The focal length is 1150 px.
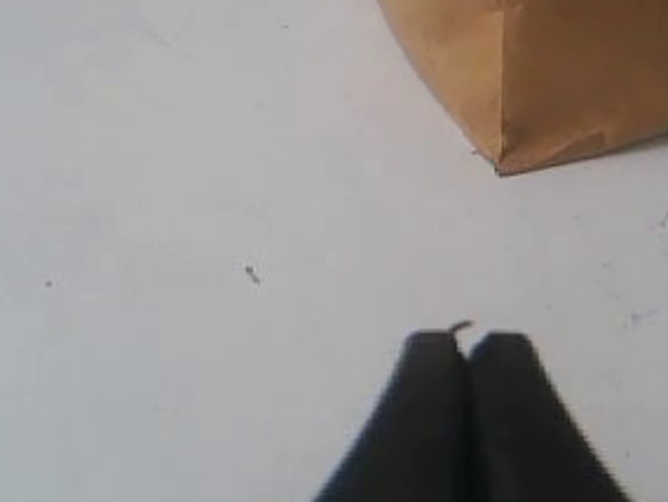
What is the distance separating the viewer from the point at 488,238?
360 mm

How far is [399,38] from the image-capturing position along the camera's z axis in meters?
0.423

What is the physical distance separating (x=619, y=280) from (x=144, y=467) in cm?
14.4

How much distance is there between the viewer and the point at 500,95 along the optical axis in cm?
35.5

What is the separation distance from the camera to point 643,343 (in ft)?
1.063

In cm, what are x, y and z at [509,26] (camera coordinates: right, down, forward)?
(5.2, -6.7, 33.8)

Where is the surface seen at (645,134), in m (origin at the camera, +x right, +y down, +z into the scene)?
(0.104, -0.038, 0.377)

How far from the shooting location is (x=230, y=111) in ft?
1.367

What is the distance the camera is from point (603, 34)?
0.344 metres

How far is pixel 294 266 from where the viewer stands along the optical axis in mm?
360

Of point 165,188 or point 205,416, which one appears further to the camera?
point 165,188

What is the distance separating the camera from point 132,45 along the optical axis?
1.477 ft

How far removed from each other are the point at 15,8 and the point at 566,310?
267mm

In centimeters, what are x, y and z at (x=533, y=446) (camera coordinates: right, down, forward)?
(1.6, 1.6, 9.4)

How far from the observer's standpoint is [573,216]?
14.28 inches

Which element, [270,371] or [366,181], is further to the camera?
[366,181]

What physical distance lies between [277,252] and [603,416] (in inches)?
4.48

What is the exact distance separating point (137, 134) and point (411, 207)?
10.5 cm

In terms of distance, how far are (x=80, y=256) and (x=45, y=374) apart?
0.151ft

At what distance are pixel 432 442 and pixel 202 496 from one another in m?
0.218
